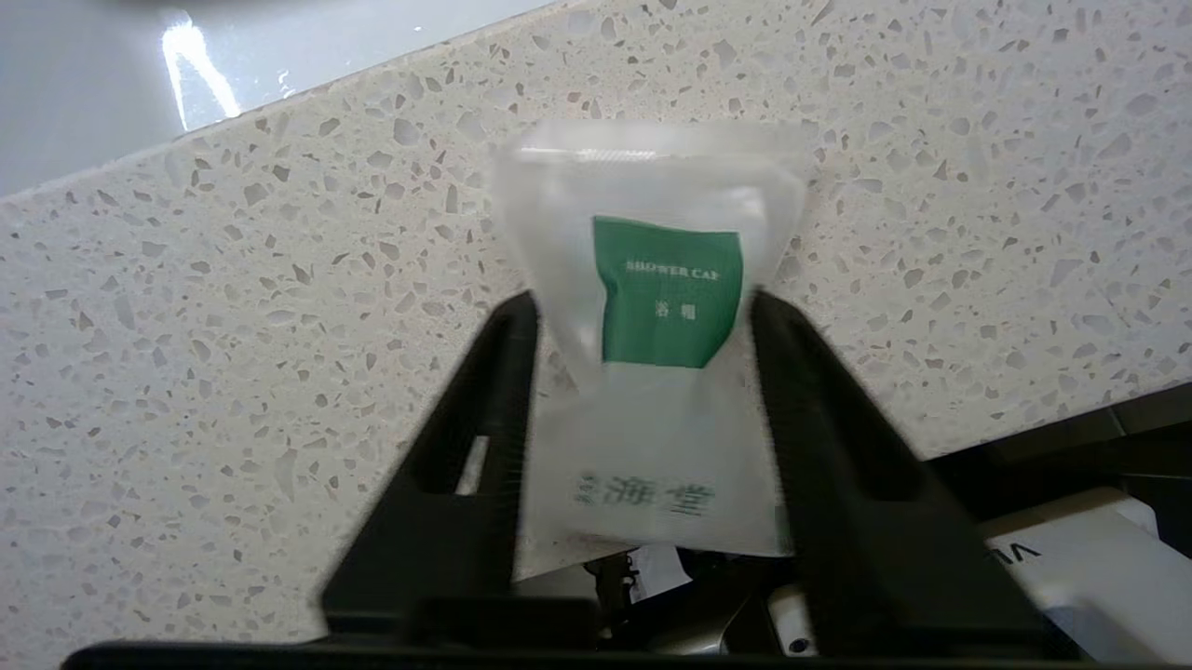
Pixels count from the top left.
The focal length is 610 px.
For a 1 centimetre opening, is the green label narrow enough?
no
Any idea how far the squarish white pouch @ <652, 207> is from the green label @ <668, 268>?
about 1.4 centimetres
